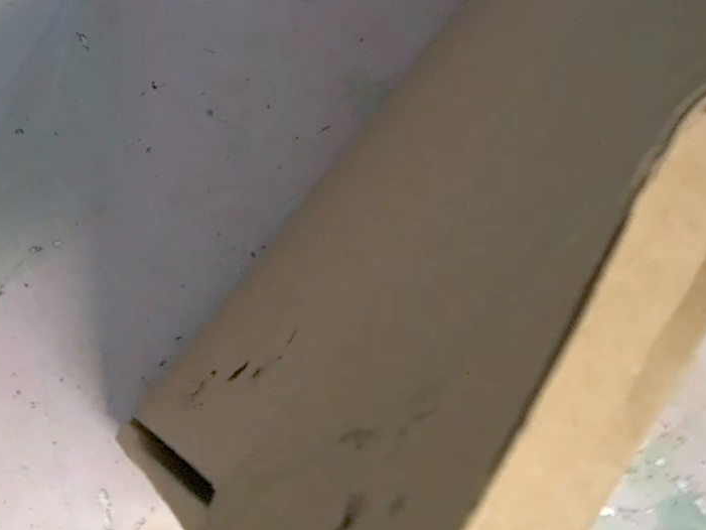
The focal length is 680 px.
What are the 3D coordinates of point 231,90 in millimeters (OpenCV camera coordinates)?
(-57, -72, 300)

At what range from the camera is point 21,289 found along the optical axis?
0.258 m

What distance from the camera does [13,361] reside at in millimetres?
253

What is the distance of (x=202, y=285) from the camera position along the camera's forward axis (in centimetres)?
28.3

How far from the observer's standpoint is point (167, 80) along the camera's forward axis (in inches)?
11.45

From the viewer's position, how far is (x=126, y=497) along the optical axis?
26.1 centimetres

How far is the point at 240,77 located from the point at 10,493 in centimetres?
19.2

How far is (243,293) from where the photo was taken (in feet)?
0.866

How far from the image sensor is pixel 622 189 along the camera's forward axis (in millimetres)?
83

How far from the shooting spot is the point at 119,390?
0.869ft

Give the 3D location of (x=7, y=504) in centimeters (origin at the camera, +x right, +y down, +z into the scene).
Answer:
(-13.8, 9.0, 24.6)

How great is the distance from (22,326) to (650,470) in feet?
0.915

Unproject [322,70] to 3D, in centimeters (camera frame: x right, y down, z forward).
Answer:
(-1.7, -8.2, 31.5)

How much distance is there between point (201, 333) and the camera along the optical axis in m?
0.270
